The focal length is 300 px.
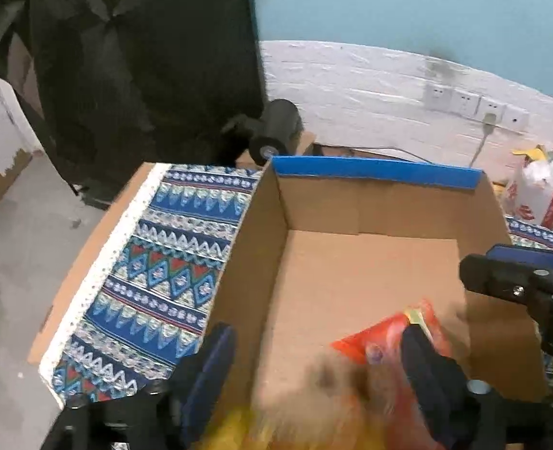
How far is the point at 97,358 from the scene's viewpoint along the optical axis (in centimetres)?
27.7

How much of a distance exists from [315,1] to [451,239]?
2.389 feet

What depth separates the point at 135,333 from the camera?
0.313 metres

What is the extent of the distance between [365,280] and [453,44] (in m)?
0.715

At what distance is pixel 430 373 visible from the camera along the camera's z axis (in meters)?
0.074

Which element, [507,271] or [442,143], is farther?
[442,143]

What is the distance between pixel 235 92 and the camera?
2.567ft

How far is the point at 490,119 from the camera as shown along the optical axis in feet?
2.228

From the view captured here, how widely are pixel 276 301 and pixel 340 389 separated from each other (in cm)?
11.6

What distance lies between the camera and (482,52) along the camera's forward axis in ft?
1.809

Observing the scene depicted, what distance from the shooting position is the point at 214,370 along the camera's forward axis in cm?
8.9

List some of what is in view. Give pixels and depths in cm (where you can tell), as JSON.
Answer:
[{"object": "open cardboard box", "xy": [366, 209], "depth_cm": 32.3}, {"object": "dark curtain", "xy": [135, 46], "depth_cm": 42.9}, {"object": "orange bag", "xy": [394, 338]}]

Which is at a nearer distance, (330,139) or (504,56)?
(504,56)

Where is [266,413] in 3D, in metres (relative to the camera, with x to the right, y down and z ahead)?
(-0.014, 0.172, 0.233)

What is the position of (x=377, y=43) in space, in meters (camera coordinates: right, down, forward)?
(0.258, -0.514, 0.678)

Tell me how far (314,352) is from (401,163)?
20.5 centimetres

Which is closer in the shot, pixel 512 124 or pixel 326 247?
pixel 326 247

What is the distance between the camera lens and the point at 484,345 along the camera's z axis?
8.04 inches
